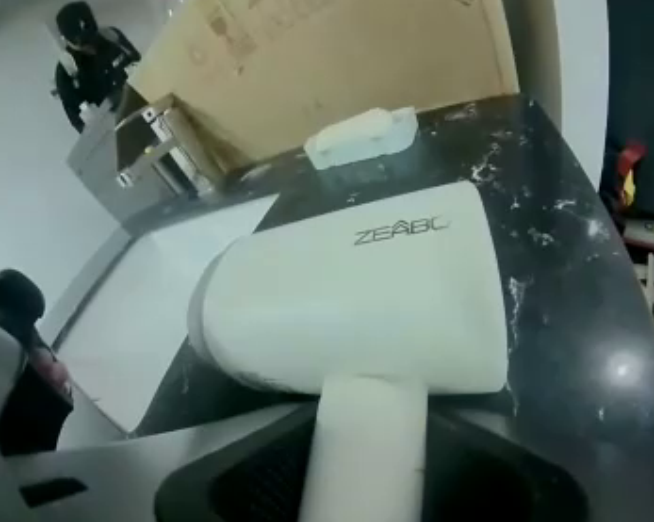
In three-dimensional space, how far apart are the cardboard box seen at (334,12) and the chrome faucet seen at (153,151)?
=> About 31.0 cm apart.
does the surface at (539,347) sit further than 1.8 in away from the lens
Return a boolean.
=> True
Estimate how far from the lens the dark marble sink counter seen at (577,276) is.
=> Roughly 10.3 cm.
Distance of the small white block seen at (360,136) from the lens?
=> The depth is 27.7 cm.
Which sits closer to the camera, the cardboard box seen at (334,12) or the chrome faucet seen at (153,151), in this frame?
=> The cardboard box, it seems.
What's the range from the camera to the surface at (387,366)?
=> Roughly 9.0 cm from the viewpoint.
